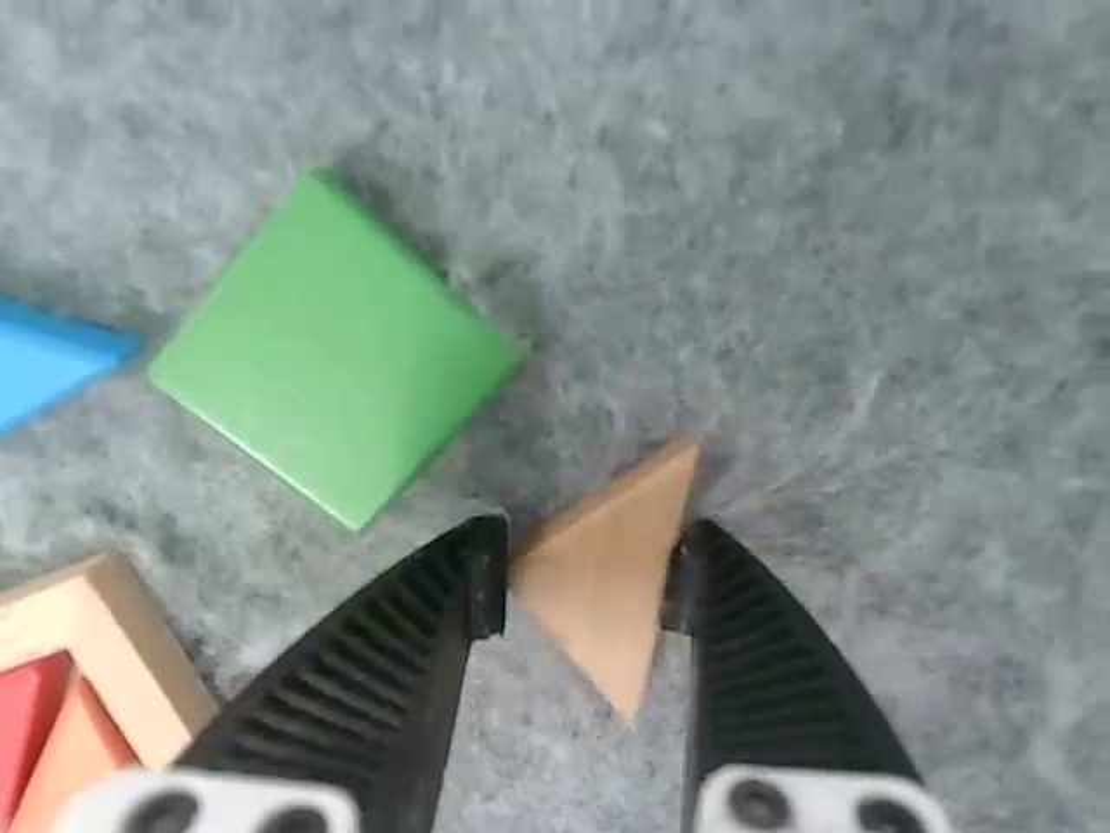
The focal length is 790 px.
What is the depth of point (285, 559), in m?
0.136
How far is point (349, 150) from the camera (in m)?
0.118
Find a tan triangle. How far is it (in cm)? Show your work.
Position in the image: (592, 568)
Edge pixels: (524, 550), (664, 581)
Apparent span = √((664 - 524)² + (581 - 550)²) = 143 px
True span ≈ 2.4 cm
Distance = focal length · true span / apparent span = 790 · 2.4 / 143 = 13.3 cm
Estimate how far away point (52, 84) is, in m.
0.117
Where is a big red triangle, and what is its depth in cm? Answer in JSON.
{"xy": [32, 689], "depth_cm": 12.7}
